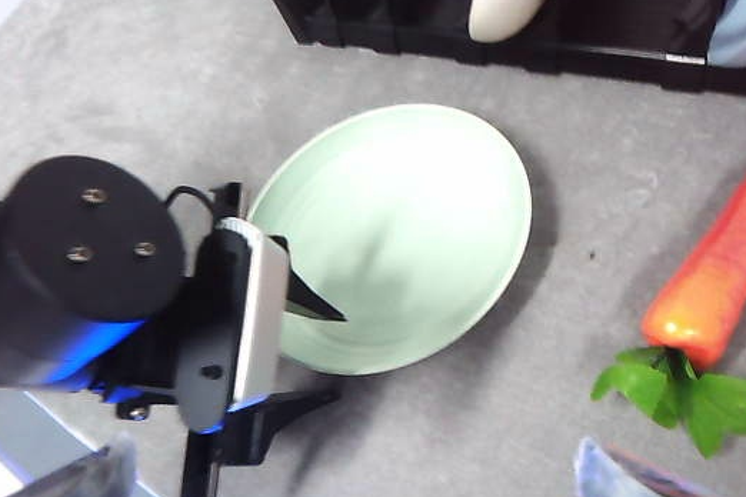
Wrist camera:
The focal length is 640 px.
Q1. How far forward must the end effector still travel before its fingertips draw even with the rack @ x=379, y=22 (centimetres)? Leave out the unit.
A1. 43.0

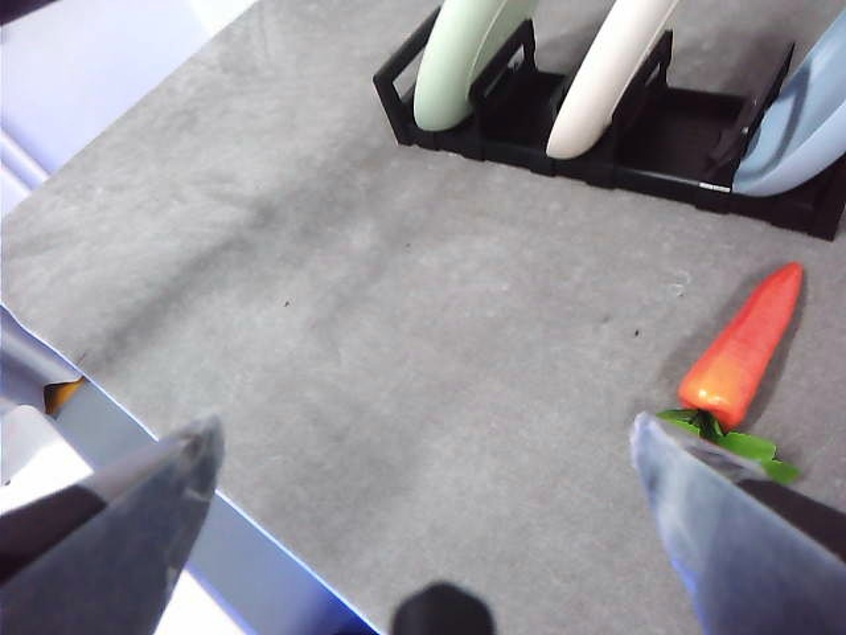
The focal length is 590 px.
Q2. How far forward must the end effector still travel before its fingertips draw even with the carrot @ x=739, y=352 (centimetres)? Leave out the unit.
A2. 21.4

